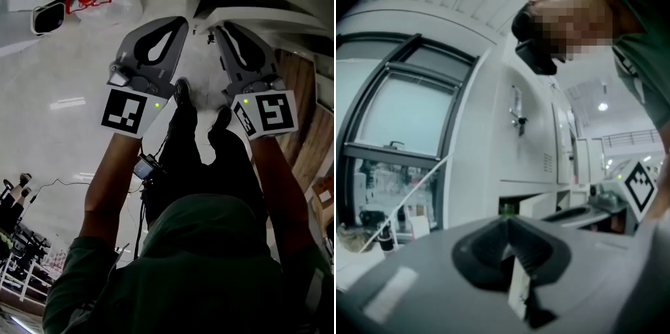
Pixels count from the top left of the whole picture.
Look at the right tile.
farther one between the spot at pixel (529,143) and the spot at pixel (460,200):
spot at pixel (529,143)
the spot at pixel (505,140) depth value (inches):
8.1
estimated 3D distance, the spot at pixel (588,119) to the spot at pixel (460,200) (inches):
299.8
the spot at pixel (548,89) or the spot at pixel (588,119) in front:
spot at pixel (548,89)
the spot at pixel (544,84) camera distance (inches):
16.0
